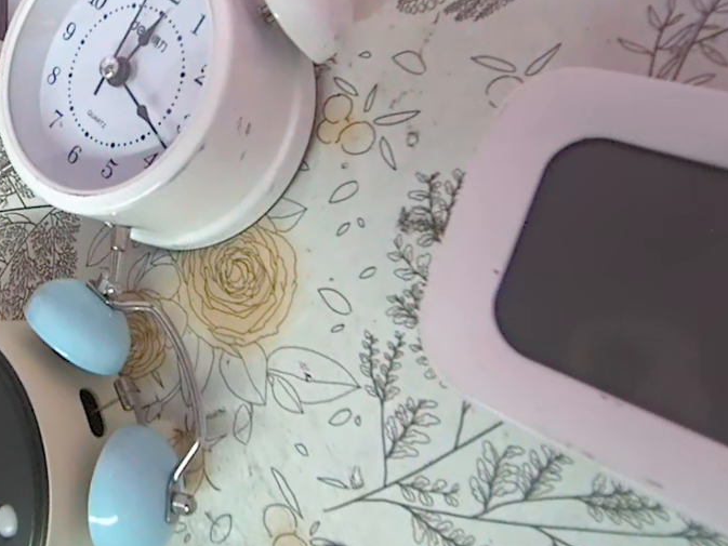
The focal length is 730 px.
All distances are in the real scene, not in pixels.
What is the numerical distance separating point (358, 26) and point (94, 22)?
0.243ft

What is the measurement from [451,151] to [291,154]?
0.040 m

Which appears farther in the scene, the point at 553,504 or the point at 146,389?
the point at 146,389

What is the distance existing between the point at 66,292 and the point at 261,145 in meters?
0.069

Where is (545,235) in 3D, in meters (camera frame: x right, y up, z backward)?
(0.032, 0.008, -0.160)

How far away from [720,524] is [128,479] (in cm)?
12.0

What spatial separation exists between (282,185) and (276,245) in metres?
0.018

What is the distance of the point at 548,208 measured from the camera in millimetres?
160

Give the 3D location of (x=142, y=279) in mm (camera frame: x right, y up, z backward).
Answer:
(-70, -3, -230)

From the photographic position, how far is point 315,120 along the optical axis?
214 mm

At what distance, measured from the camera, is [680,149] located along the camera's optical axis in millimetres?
156

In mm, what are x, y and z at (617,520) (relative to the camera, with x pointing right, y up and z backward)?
(49, -48, -193)

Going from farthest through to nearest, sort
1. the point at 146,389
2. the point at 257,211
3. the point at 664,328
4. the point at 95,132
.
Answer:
the point at 146,389
the point at 257,211
the point at 95,132
the point at 664,328

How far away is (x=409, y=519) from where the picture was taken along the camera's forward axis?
0.672ft

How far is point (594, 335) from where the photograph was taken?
15.8 centimetres

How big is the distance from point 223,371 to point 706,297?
11.9 centimetres

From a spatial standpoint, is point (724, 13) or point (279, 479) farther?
point (279, 479)

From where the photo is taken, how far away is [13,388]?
7.15 inches

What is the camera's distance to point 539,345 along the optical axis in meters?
0.159

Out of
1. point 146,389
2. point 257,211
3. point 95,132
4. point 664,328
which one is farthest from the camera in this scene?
point 146,389

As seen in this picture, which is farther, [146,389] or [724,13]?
[146,389]

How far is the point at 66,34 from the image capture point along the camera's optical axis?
0.622 ft

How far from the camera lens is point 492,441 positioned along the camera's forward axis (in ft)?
0.658
